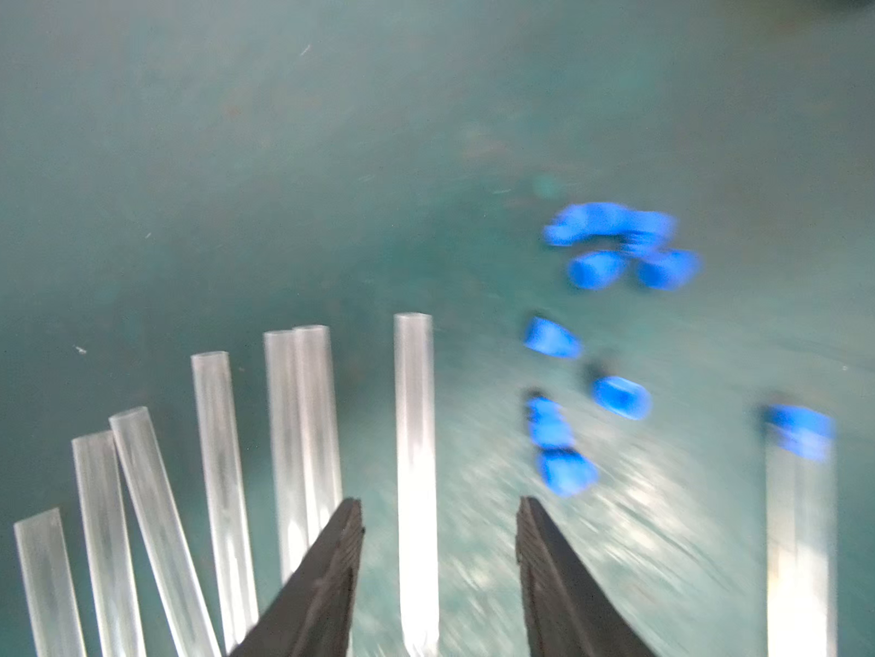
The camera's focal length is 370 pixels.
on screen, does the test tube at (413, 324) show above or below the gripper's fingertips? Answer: above
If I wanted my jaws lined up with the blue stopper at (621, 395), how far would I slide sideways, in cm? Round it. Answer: 9 to the right
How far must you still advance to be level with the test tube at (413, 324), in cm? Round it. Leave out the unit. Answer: 11
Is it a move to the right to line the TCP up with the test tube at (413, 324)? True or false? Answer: false
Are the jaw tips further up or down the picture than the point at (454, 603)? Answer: up
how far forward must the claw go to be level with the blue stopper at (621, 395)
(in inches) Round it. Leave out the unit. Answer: 3
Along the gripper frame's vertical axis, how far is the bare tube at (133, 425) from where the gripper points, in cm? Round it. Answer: 4 down
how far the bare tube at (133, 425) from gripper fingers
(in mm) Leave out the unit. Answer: 181
